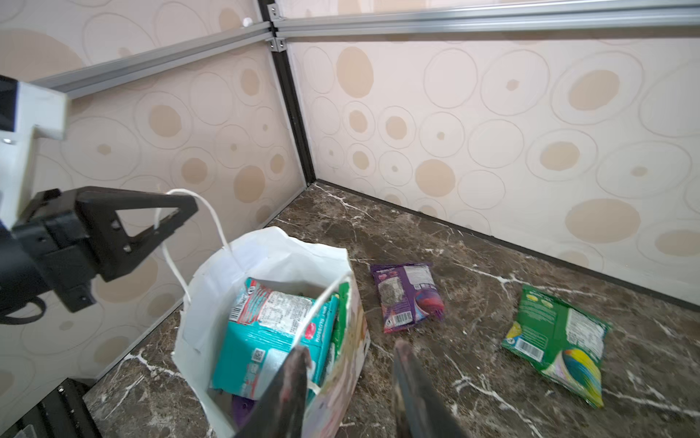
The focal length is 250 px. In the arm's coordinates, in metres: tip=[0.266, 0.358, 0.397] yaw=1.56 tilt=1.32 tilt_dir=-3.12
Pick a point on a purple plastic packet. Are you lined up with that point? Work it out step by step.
Purple plastic packet: at (407, 289)
Where the gripper would land if it went straight down: below the picture
Gap right in the picture ≈ 0.079 m
Gap up in the picture ≈ 0.241 m
Picture right, in the arm's axes = (cos(yaw), sin(yaw)) = (cos(1.56), sin(1.56)) = (0.011, 1.000)
Picture up, in the arm's axes = (-sin(yaw), cos(yaw)) = (-1.000, 0.011)
Move = gap right * picture right + gap up * picture up = 0.079 * (0.011, 1.000) + 0.241 * (-1.000, 0.011) = (-0.240, 0.082) m
Goal = tip + move = (0.266, 0.358) + (-0.240, 0.082) = (0.026, 0.440) m
Distance to move = sqrt((-0.240)^2 + 0.082^2) = 0.254 m
Lined up (within 0.02 m)? 0.254 >= 0.02, so no
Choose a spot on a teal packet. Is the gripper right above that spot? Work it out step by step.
Teal packet: at (266, 317)
Where the gripper would land if it went straight down: below the picture
Gap right in the picture ≈ -0.125 m
Gap up in the picture ≈ 0.119 m
Picture right, in the arm's axes = (cos(yaw), sin(yaw)) = (cos(1.56), sin(1.56)) = (0.011, 1.000)
Picture up, in the arm's axes = (-sin(yaw), cos(yaw)) = (-1.000, 0.011)
Move = gap right * picture right + gap up * picture up = -0.125 * (0.011, 1.000) + 0.119 * (-1.000, 0.011) = (-0.120, -0.124) m
Goal = tip + move = (0.266, 0.358) + (-0.120, -0.124) = (0.146, 0.234) m
Distance to move = sqrt((-0.120)^2 + (-0.124)^2) = 0.173 m
Lined up (within 0.02 m)? 0.173 >= 0.02, so no
